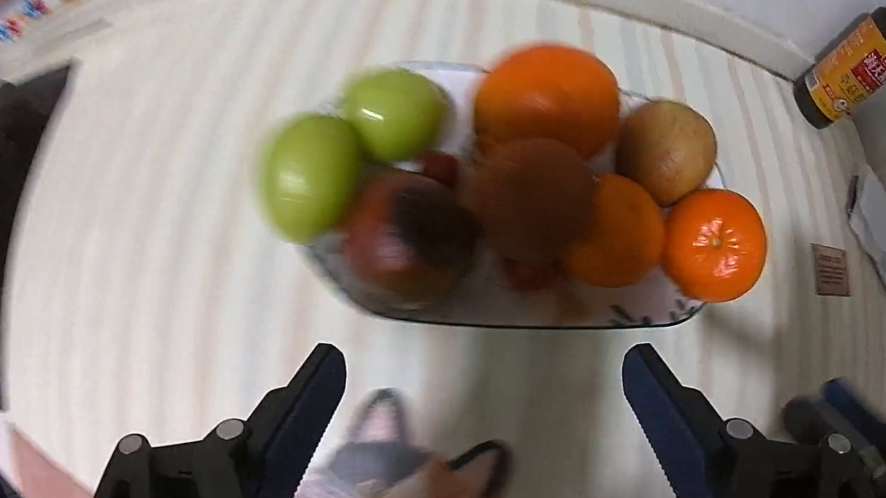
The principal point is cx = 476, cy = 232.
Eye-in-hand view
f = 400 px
**Question:** camera frame is x forward, y right, z up. where is the tan apple, in millimeters?
**Answer:** [199, 104, 47]

**Question:** With axes x forward, y right, z up, give the vector in millimeters that goes from the camera to the mandarin.
**Answer:** [179, 120, -4]

